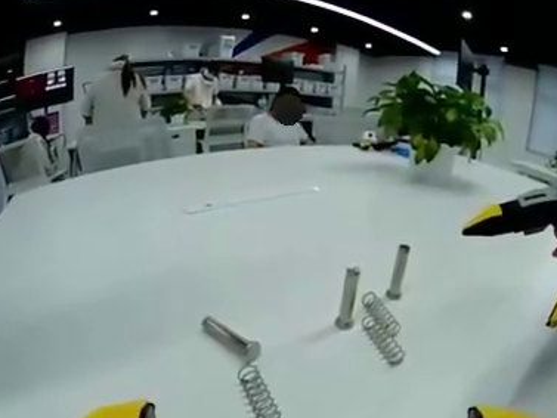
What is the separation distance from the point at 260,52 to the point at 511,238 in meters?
5.891

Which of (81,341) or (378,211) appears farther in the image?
(378,211)

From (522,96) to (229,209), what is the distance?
5552 mm

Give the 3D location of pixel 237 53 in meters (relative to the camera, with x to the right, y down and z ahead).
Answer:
(-0.824, -2.892, 5.273)

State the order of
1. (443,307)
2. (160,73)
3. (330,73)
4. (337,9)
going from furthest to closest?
(330,73), (160,73), (337,9), (443,307)

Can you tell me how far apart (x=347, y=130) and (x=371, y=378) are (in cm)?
154.6

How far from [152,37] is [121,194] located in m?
5.192

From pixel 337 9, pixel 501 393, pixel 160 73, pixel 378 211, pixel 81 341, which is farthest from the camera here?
pixel 160 73

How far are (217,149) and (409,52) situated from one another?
491.8 centimetres

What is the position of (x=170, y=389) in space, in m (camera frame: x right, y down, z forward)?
(-0.082, 0.124, 0.188)

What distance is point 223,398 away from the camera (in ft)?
0.603

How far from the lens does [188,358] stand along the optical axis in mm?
219

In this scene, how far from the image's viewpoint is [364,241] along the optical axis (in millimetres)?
434

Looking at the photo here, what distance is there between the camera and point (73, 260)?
1.199ft

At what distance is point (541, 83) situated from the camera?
3.478 metres

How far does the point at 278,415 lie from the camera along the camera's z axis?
170 mm

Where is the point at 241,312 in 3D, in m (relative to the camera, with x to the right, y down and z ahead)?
(-0.036, 0.094, 0.277)

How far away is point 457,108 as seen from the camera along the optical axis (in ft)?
2.357

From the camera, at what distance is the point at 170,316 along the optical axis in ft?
0.880

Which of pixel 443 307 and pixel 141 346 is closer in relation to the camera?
pixel 141 346

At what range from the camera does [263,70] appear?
393.0 cm

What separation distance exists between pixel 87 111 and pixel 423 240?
254.0 cm

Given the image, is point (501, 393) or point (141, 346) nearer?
point (501, 393)
